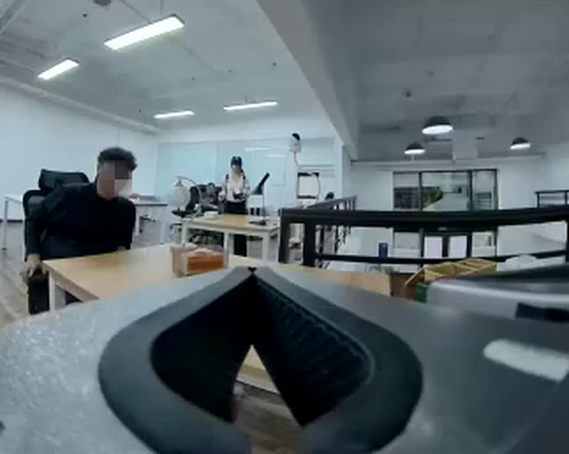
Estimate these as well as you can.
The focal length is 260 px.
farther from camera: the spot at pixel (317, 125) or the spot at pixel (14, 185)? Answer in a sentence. The spot at pixel (317, 125) lies farther out.
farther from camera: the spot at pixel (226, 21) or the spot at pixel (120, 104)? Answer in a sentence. The spot at pixel (120, 104) lies farther out.
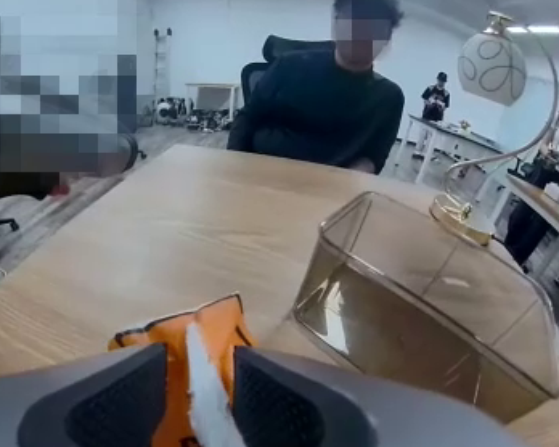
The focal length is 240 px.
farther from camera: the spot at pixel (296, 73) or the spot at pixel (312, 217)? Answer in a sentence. The spot at pixel (296, 73) lies farther out.
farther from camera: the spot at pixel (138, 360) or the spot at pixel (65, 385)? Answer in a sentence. The spot at pixel (138, 360) lies farther out.
